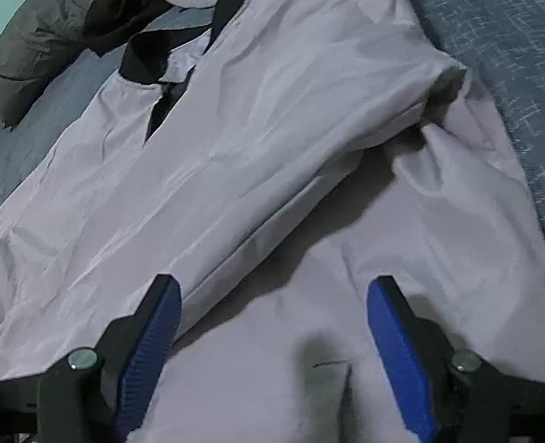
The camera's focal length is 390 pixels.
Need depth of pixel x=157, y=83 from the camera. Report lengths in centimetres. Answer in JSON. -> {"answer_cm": 39.2}
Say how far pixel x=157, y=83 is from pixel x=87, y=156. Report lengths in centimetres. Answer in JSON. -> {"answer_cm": 10.9}
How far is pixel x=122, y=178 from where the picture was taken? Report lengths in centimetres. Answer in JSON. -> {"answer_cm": 30.0}
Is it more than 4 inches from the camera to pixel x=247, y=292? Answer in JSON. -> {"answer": true}
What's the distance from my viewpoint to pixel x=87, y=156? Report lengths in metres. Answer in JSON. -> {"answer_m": 0.386}
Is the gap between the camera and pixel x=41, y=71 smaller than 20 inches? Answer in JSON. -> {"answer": false}
